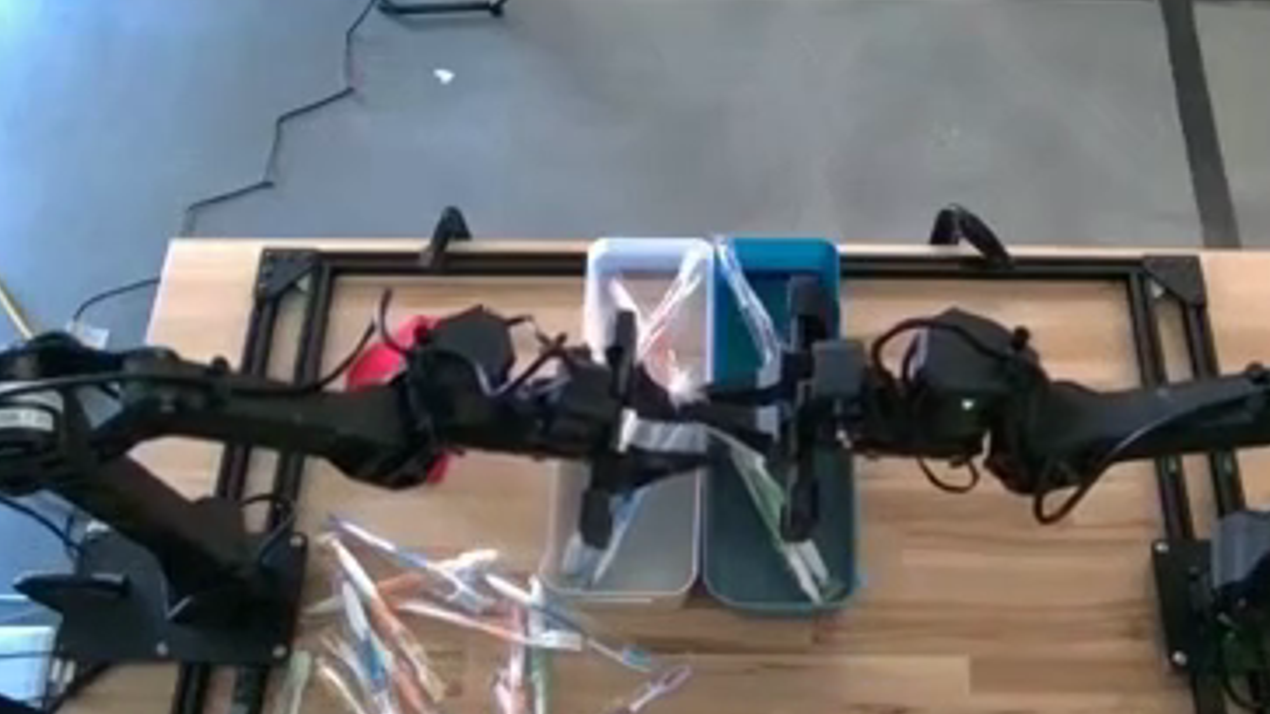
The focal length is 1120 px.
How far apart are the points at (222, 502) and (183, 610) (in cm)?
9.9
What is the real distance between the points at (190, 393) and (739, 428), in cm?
36.5
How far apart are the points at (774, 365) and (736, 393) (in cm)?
3.4
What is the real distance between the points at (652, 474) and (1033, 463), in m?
0.285
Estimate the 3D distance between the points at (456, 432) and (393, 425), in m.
0.047
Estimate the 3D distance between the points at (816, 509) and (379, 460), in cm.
32.2
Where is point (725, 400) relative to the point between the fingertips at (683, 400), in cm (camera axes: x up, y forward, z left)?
0.0, 0.5, -3.0
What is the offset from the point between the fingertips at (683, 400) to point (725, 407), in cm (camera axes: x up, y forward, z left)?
-0.5, -1.1, -3.0
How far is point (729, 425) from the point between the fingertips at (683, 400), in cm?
3.7
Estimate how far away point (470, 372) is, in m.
0.768
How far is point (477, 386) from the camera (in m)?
0.772
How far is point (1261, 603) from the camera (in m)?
0.910
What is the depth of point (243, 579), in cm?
92.6
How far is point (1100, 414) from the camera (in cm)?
75.9
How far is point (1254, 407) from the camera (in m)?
0.700
